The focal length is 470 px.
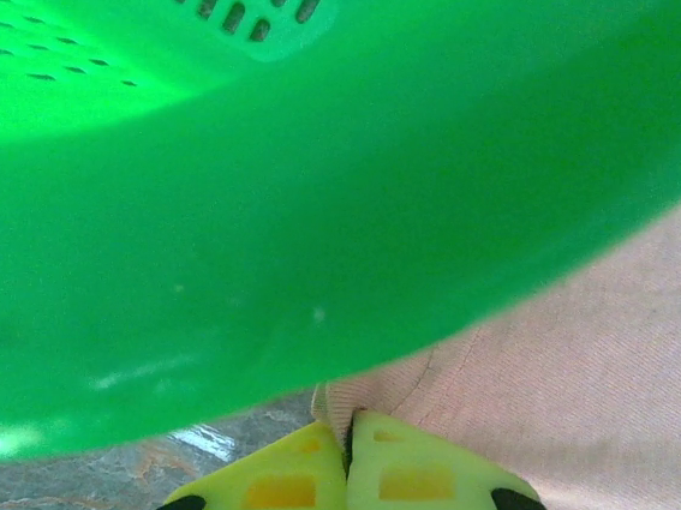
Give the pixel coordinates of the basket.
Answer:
(326,190)

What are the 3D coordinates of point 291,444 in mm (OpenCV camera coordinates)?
(-8, 32, 79)

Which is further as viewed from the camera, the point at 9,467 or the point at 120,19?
the point at 9,467

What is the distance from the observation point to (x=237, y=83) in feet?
0.369

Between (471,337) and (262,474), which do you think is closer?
(262,474)

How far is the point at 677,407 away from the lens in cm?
11.1

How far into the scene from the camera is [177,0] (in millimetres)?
110

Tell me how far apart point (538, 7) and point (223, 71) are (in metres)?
0.074

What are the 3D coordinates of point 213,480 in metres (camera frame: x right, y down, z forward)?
(-0.018, 0.033, 0.067)

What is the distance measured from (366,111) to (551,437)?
0.305ft

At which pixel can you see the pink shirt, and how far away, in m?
[590, 381], 0.120 m

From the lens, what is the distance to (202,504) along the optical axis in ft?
0.201

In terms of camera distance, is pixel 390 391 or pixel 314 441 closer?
pixel 314 441

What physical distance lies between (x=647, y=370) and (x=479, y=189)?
6.6cm

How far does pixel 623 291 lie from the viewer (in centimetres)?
12.0

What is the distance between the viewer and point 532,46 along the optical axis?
0.107 m

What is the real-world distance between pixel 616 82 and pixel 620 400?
0.247 ft

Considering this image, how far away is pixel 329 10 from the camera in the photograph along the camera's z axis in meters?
0.111

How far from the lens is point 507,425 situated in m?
0.121
